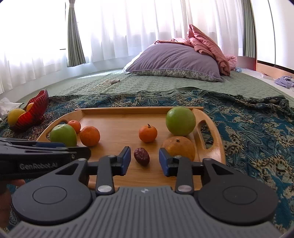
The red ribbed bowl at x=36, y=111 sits 13.2 inches from the camera.
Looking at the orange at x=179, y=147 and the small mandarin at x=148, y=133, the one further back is the small mandarin.
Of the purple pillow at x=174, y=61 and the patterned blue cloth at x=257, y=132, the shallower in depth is the patterned blue cloth.
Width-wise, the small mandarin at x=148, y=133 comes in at 1.3 inches.
